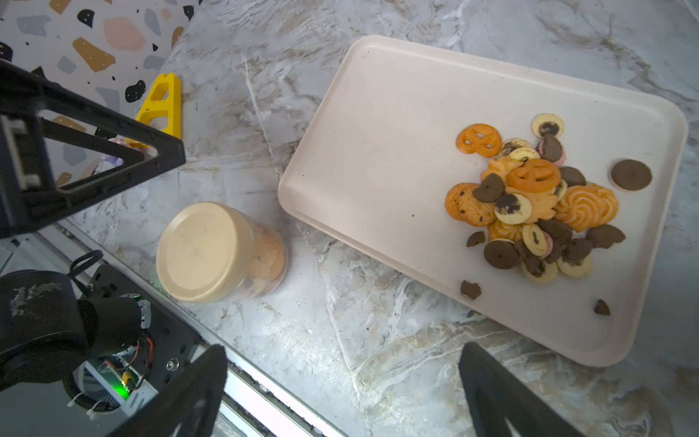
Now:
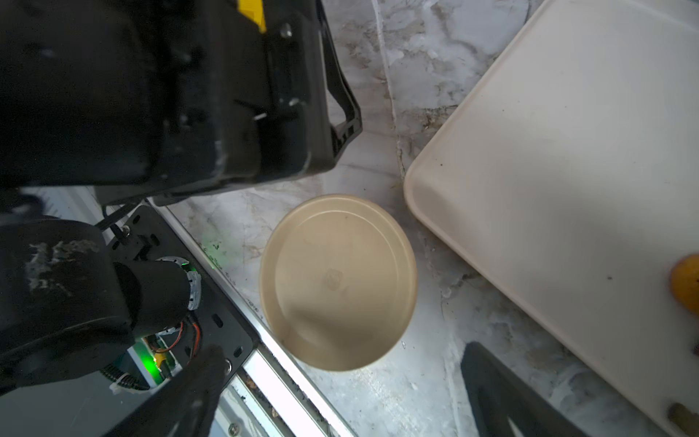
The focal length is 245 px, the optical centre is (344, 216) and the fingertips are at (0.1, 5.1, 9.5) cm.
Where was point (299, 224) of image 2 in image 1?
[174, 228]
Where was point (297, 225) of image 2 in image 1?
[173, 229]
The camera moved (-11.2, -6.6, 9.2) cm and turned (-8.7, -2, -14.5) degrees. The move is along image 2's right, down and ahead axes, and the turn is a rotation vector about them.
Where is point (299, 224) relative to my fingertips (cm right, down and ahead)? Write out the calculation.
Same point in image 1: (174, 228)
Lens distortion: small
Corrected for the turn = (174, 228) rotated by (8.7, 2, 14.5) degrees = (191, 149)
Parallax in x = 191 - 299 = -108 px
Pixels from centre = 191 - 344 = -153 px
Depth = (focal length × move right - pixels from centre × move ahead) / parallax = (245 × (-11.2) - (-153) × 9.2) / (-108) = (-2744 - (-1407.6)) / (-108) = -1336.4 / (-108) = 12.4 cm
Right of the camera = (x - centre x) × depth / focal length = (299 - 344) × 12.4 / 245 = -2.3 cm
Down from the camera = (y - centre y) × depth / focal length = (224 - 216) × 12.4 / 245 = 0.4 cm
Offset = (right, down, depth) - fingertips = (-2.3, 0.4, 12.4) - (0.1, 5.1, 9.5) = (-2.4, -4.7, 2.9) cm
Would the fingertips close on that exact spot? no
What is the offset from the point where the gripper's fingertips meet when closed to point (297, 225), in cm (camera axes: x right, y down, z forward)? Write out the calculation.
Same point in image 1: (173, 229)
Lens distortion: small
Corrected for the turn = (173, 229) rotated by (8.7, 2, 14.5) degrees = (189, 150)
Parallax in x = 189 - 297 = -108 px
Pixels from centre = 189 - 344 = -155 px
Depth = (focal length × move right - pixels from centre × move ahead) / parallax = (245 × (-11.2) - (-155) × 9.2) / (-108) = (-2744 - (-1426)) / (-108) = -1318 / (-108) = 12.2 cm
Right of the camera = (x - centre x) × depth / focal length = (297 - 344) × 12.2 / 245 = -2.3 cm
Down from the camera = (y - centre y) × depth / focal length = (225 - 216) × 12.2 / 245 = 0.4 cm
Offset = (right, down, depth) - fingertips = (-2.3, 0.4, 12.2) - (0.1, 5.1, 9.5) = (-2.4, -4.7, 2.7) cm
Would the fingertips close on that exact spot? no
